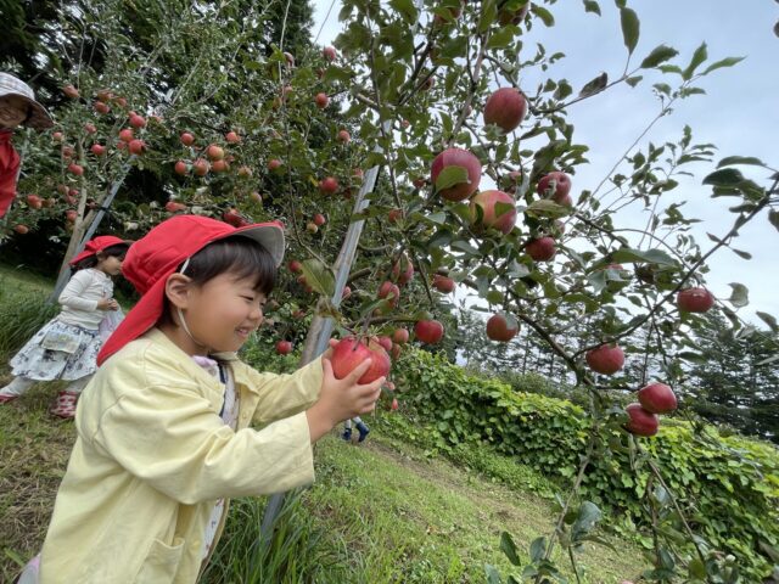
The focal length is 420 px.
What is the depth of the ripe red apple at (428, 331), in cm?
140.0
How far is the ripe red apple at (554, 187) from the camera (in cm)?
100.7
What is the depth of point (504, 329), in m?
1.12
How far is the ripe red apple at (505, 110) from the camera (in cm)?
95.6
